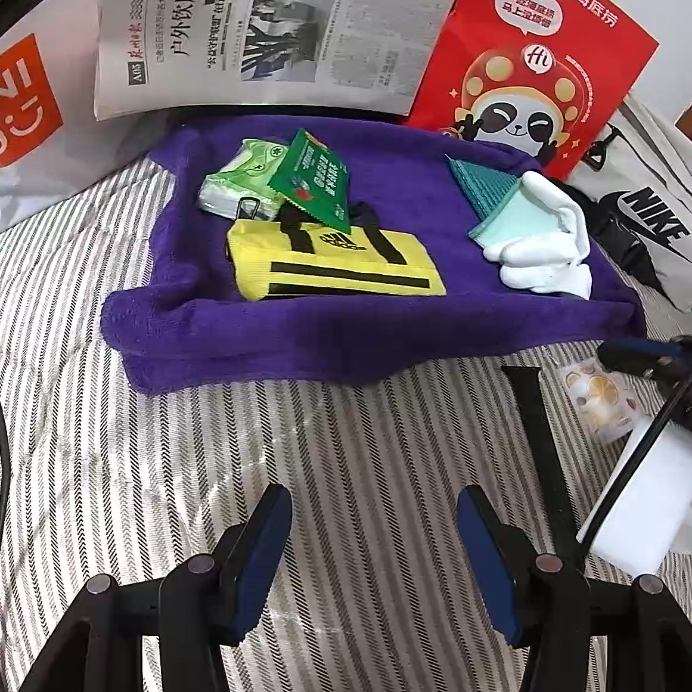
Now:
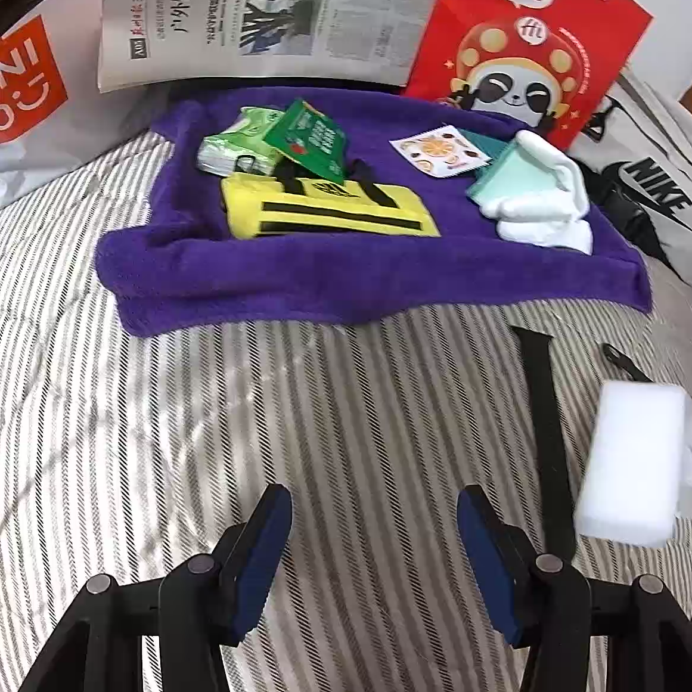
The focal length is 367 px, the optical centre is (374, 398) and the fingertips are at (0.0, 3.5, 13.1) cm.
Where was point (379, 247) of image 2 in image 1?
[388, 309]
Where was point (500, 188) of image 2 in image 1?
[503, 230]
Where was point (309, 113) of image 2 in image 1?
[312, 147]
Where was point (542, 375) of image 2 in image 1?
[535, 413]
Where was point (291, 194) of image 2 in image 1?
[299, 252]
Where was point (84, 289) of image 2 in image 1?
[87, 337]
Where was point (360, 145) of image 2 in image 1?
[362, 180]
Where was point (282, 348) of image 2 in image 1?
[292, 410]
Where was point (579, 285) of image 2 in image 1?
[577, 329]
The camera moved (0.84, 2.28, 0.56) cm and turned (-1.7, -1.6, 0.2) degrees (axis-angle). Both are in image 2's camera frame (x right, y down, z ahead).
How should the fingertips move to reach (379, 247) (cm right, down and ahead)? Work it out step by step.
Same point in image 1: (388, 309)
Lens distortion: too large to triangulate
Estimated depth ≈ 15.1 cm
Right of the camera ≈ 0.2 cm
Down from the camera ≈ -6.6 cm
Offset = (right, down, depth) − fingertips = (0.2, -6.6, 15.1) − (0.0, 3.5, 13.1) = (0.2, -10.1, 2.0) cm
Between the fingers? no
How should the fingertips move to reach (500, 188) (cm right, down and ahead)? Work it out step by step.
Same point in image 1: (503, 230)
Lens distortion: too large to triangulate
Estimated depth ≈ 22.1 cm
Right of the camera ≈ 9.1 cm
Down from the camera ≈ -15.1 cm
Offset = (right, down, depth) − fingertips = (9.1, -15.1, 22.1) − (0.0, 3.5, 13.1) = (9.1, -18.6, 9.0) cm
Between the fingers? no
